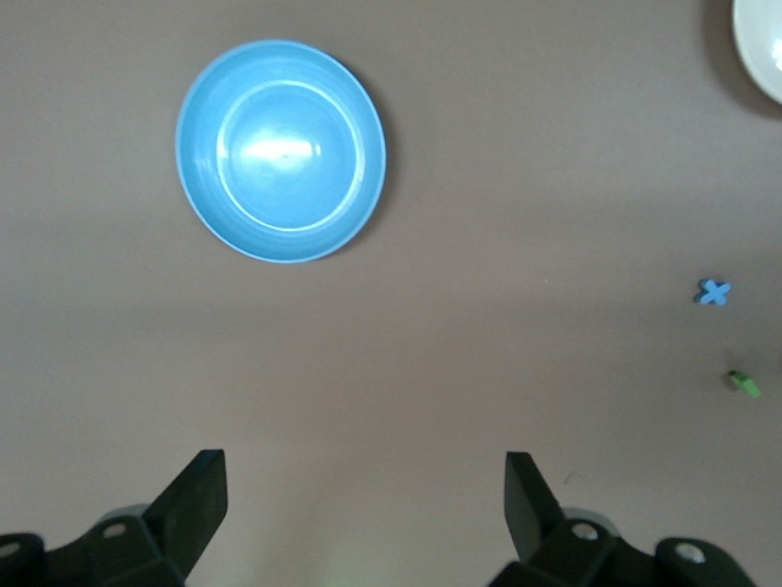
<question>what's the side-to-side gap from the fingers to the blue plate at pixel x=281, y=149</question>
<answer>left 10.0 centimeters</answer>
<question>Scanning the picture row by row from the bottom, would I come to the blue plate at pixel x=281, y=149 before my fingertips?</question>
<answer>no</answer>
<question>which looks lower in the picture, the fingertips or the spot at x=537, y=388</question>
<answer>the fingertips</answer>
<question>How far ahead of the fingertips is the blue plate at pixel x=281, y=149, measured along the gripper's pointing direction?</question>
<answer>31.0 centimeters</answer>
